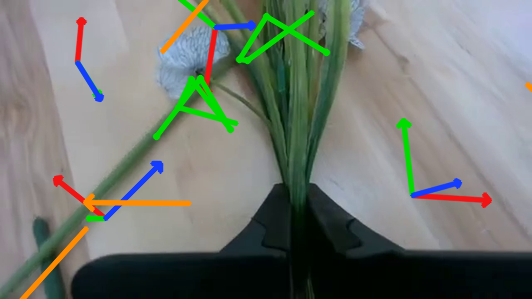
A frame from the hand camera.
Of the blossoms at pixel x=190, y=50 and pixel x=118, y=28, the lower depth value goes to the blossoms at pixel x=190, y=50.
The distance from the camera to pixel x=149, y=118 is thirteen centimetres.
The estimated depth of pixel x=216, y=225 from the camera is eleven centimetres.
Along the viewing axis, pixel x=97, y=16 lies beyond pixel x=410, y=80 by two centimetres.
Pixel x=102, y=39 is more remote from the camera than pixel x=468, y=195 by three centimetres.
